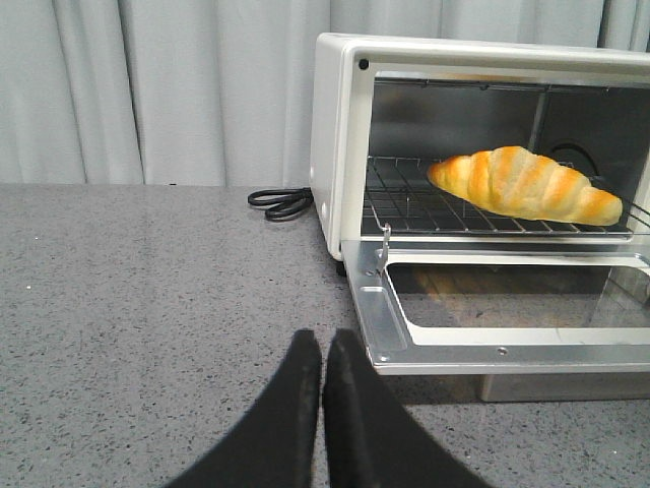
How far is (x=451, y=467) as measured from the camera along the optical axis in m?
0.064

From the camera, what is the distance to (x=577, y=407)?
1.043 ft

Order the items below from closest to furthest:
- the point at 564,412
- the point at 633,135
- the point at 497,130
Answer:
1. the point at 564,412
2. the point at 633,135
3. the point at 497,130

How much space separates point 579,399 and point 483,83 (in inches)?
9.73

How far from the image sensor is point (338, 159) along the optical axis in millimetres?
399

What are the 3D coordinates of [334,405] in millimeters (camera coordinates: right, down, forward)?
(2, 32, 88)

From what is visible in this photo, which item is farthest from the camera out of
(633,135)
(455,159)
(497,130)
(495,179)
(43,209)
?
(497,130)

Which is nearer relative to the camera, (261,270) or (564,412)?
(564,412)

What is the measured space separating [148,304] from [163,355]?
7.0 cm

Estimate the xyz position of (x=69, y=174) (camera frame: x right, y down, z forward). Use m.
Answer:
(-0.331, -0.064, 0.653)

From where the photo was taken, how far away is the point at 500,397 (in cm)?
31.6

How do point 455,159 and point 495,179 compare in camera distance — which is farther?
point 455,159

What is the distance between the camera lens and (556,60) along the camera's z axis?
383mm

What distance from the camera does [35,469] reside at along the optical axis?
257 millimetres

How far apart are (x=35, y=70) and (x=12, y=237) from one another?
8.63 inches

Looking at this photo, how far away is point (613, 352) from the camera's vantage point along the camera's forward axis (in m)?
0.314

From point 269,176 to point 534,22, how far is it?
1.347ft

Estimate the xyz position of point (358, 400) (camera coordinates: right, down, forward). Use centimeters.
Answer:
(0.5, 2.9, 8.2)

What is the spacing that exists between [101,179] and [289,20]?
318 mm

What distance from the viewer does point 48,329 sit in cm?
36.5

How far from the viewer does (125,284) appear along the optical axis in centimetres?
42.9

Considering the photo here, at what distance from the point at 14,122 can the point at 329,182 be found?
0.436m
